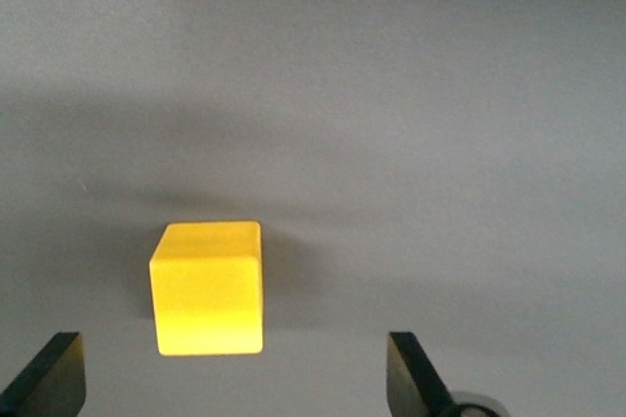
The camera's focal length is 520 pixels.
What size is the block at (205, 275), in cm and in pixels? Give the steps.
Physical size ≈ 6.6 cm
Edge pixels: (204, 223), (208, 355)
Apparent size = √((208 − 204)² + (355 − 223)²) = 132 px
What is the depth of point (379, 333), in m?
0.29
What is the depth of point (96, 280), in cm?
28.6
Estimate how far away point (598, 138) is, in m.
0.27
